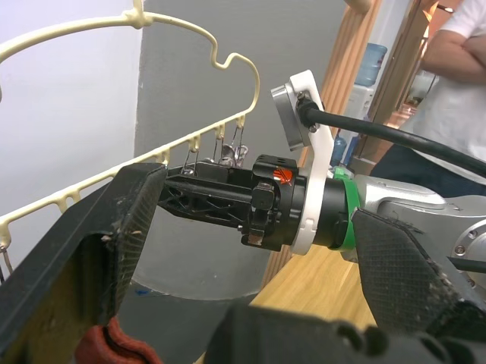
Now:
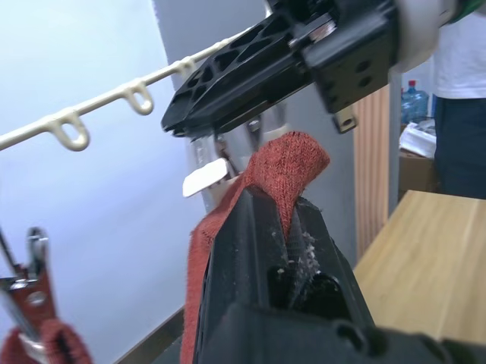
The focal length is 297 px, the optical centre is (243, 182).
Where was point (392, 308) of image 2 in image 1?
hidden
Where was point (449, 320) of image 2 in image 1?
hidden
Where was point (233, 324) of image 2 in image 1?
on the gripper
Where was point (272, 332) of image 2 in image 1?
on the gripper
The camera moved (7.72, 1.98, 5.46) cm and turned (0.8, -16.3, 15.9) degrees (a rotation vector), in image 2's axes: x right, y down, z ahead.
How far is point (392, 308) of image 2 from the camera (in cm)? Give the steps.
In image 1: hidden, so can't triangulate
Depth ≈ 29.4 cm
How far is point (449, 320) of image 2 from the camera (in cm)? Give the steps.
In image 1: hidden, so can't triangulate
Depth ≈ 26.2 cm
